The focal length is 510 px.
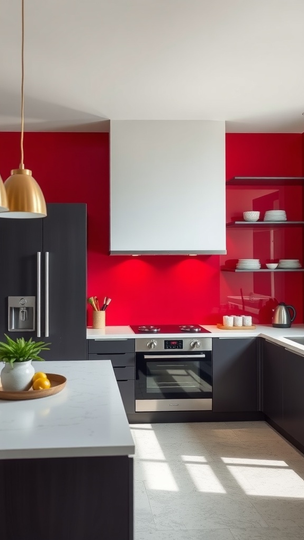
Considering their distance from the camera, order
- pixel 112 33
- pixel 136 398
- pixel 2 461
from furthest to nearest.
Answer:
pixel 136 398 > pixel 112 33 > pixel 2 461

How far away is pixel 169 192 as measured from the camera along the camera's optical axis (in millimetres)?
4762

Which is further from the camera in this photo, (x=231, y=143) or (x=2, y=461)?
(x=231, y=143)

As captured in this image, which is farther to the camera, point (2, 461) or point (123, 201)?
point (123, 201)

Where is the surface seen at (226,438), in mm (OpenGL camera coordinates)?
(624, -1407, -4265)

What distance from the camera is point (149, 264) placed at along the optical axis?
519 centimetres

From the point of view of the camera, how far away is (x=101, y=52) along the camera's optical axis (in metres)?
3.30

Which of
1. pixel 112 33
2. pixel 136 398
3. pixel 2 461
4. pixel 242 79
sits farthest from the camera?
pixel 136 398

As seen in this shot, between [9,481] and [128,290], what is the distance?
3436 mm

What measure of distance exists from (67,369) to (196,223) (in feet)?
7.39

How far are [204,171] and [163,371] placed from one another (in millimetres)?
1895

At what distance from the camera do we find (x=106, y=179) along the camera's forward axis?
5.19 metres

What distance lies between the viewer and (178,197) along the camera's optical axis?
477cm

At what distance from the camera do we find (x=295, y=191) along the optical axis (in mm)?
5266

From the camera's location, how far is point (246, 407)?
467cm

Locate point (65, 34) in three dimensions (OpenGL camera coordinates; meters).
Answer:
(-0.52, 1.41, -3.05)

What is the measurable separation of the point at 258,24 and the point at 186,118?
1840 mm

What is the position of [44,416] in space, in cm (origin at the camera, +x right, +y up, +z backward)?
(-43, -58, -203)

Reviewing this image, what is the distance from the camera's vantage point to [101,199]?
518 centimetres

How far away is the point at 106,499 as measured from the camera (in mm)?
1821

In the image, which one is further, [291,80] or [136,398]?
[136,398]

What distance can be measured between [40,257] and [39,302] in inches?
15.3

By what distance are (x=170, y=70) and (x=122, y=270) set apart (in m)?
2.15
